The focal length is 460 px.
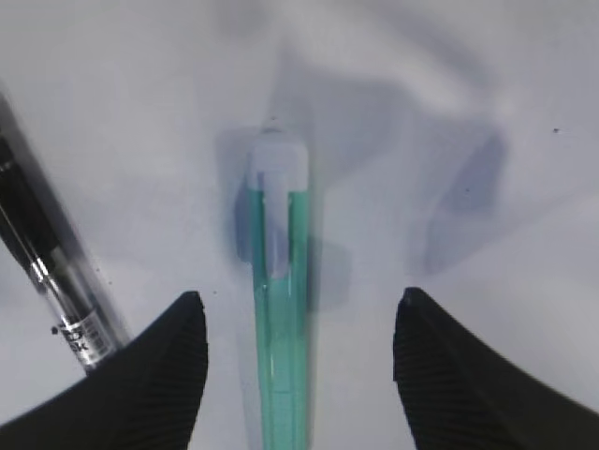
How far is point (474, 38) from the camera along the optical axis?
10.6 centimetres

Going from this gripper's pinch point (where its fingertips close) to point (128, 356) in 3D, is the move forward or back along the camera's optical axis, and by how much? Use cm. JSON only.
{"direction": "back", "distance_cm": 3.5}

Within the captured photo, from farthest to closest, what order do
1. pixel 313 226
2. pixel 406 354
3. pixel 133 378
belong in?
pixel 313 226
pixel 406 354
pixel 133 378

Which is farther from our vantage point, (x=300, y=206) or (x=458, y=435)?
(x=300, y=206)

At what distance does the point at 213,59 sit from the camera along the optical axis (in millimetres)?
112

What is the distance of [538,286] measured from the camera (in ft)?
0.435

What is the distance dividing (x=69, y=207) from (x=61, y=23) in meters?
0.050

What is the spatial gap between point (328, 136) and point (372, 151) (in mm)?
12

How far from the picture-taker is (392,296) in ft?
0.453

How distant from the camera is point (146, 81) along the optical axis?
116 mm

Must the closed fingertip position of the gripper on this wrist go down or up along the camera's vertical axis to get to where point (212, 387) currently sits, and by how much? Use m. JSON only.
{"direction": "down", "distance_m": 0.037}

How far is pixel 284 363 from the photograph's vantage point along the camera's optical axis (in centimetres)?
14.0

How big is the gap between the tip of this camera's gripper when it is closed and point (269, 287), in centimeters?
1.0

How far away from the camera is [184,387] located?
3.94 inches

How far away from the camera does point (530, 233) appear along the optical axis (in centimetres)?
12.6

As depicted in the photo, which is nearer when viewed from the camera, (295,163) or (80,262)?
(295,163)

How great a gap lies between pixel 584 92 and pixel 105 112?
11.8 centimetres

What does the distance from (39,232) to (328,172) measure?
82 mm

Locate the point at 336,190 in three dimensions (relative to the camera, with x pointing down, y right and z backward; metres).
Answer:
(-0.004, 0.010, -0.124)

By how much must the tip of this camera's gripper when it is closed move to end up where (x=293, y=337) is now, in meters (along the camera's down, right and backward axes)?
(0.013, -0.001, -0.015)

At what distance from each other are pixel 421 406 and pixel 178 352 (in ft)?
0.172

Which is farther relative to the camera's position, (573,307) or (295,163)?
(573,307)

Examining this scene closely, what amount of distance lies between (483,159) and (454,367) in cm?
5.8

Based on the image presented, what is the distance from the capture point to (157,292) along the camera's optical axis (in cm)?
14.4

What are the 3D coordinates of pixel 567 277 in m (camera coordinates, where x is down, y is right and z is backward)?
(0.020, 0.075, -0.131)

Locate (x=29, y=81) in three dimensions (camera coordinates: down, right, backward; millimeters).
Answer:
(-32, -69, -118)

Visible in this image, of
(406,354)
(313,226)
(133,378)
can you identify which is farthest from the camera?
(313,226)
